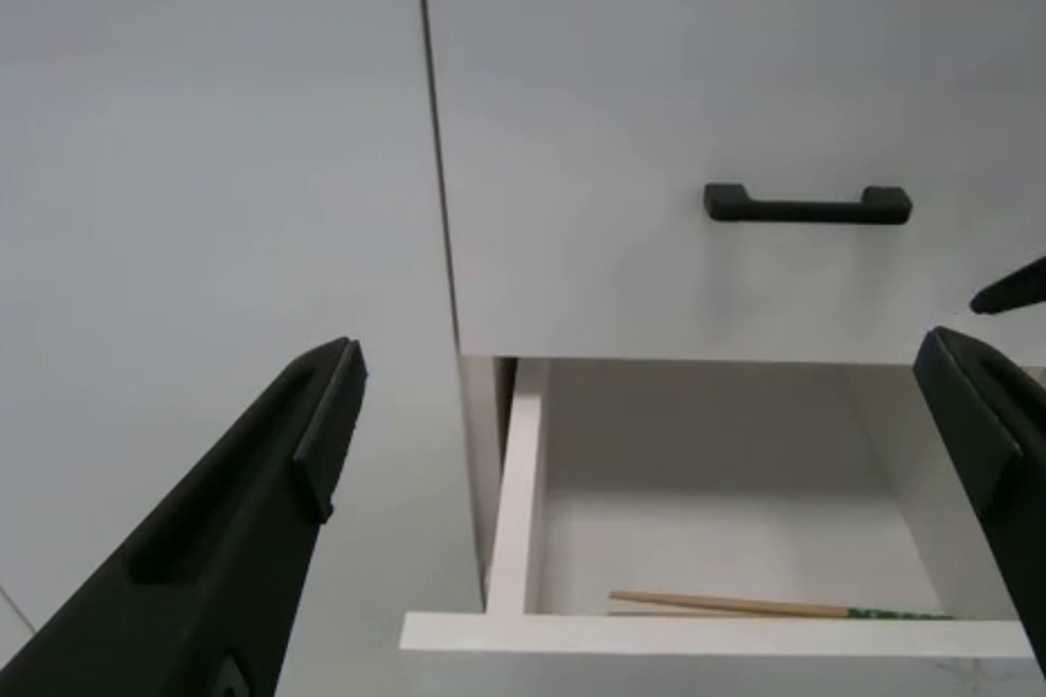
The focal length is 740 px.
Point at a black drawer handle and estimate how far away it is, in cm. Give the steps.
Location: (880, 207)
Edge pixels: (704, 201), (909, 206)
Size in pixels = sqrt((909 - 704)**2 + (206 - 201)**2) = 205 px
Real size ~ 10.1 cm
Depth = focal length * real size / size in pixels = 740 * 10.1 / 205 = 36.5 cm
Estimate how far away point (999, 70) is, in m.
0.34
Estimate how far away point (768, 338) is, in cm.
43.0
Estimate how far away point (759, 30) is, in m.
0.33
